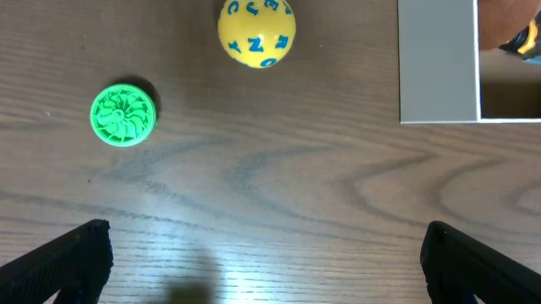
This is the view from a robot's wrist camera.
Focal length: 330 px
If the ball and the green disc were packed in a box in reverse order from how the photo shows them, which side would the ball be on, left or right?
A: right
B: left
B: left
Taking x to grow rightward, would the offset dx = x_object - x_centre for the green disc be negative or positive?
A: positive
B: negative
B: negative
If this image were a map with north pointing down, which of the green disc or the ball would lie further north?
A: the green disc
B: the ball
A: the green disc
